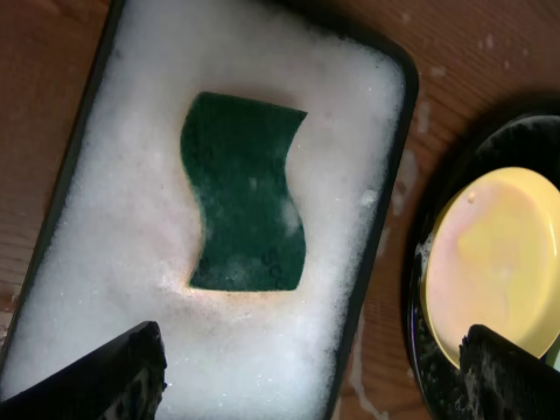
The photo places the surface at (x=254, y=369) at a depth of 23.5 cm.
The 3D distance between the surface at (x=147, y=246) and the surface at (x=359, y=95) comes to 16.3 cm.
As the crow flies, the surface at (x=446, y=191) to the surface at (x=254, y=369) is 19.7 cm.
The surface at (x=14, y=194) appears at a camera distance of 22.2 cm.
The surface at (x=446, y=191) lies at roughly 29.5 cm from the camera.
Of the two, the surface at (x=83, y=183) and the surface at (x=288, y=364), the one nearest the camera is the surface at (x=83, y=183).
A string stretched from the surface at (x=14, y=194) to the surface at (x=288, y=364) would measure 18.7 cm.
